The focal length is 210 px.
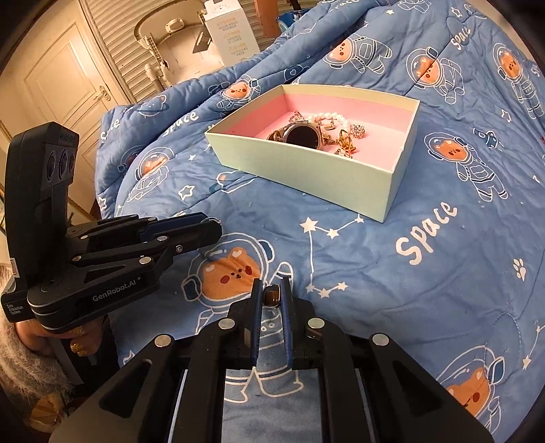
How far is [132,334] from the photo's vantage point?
0.131m

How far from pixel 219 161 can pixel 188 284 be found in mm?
154

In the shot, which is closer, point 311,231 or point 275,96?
point 311,231

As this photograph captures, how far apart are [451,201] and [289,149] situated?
146 mm

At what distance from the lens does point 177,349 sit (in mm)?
64

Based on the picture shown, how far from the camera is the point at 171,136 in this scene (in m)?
0.297

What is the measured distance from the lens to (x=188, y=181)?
234 mm

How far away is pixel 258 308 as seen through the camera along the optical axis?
9.2 cm

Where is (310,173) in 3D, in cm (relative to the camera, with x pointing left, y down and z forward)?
(-2.9, -4.3, 15.4)

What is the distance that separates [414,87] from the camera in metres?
0.210

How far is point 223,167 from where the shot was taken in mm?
238

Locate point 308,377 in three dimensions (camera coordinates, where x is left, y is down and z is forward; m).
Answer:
(-0.020, 0.082, 0.094)

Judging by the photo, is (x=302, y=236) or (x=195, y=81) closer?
(x=302, y=236)

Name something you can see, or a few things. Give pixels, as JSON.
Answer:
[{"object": "brown ring", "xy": [272, 295]}]

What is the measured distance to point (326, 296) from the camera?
123 mm

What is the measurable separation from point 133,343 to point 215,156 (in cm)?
23.3

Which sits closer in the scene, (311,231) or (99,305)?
(99,305)

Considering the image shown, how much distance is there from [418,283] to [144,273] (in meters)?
0.161
